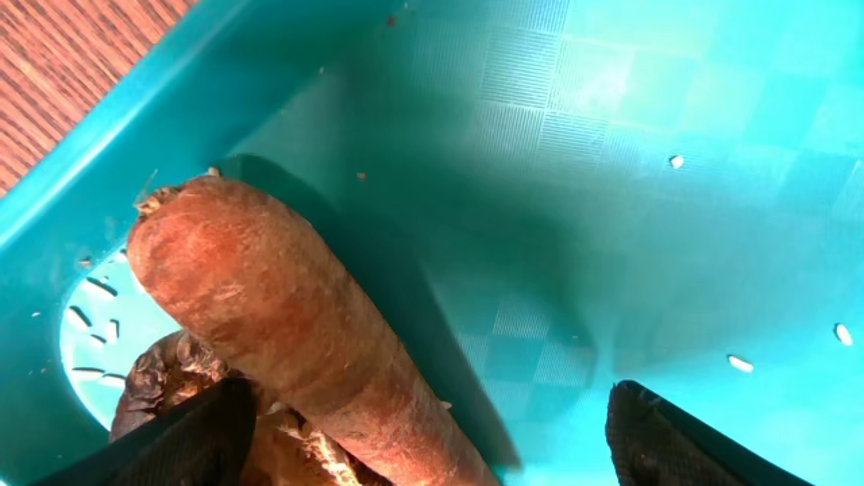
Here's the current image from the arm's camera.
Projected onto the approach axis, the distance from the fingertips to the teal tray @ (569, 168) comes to 13 mm.
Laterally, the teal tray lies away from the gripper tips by 27 mm to the right.
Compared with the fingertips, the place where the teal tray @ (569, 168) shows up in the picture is higher.
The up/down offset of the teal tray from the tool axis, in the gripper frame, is 48 mm up.
